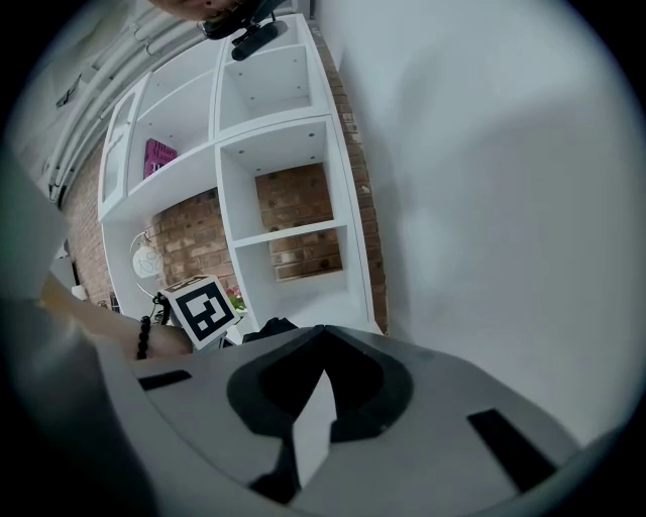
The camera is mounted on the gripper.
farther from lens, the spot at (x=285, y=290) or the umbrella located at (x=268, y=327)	The spot at (x=285, y=290).
